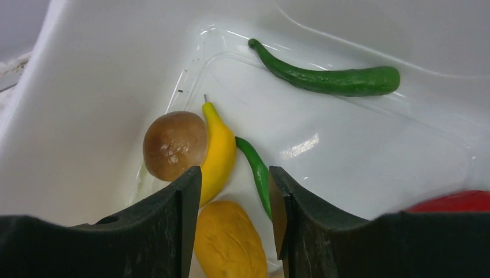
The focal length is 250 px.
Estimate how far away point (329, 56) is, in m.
0.272
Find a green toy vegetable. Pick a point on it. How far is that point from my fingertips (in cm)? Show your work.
Where the fingertips would meet: pixel (235, 171), depth ≈ 14.9 cm
Green toy vegetable: pixel (373, 81), depth ≈ 24.3 cm
Ahead = object depth − fingertip depth = 24.3 − 14.9 = 9.4 cm
Right of the fingertips ≈ 13.0 cm
Down from the fingertips ≈ -7.6 cm
Total distance = √(ahead² + right² + down²) = √(9.4² + 13.0² + (-7.6)²) = 17.8 cm
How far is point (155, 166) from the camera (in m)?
0.243
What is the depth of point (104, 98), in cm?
20.3
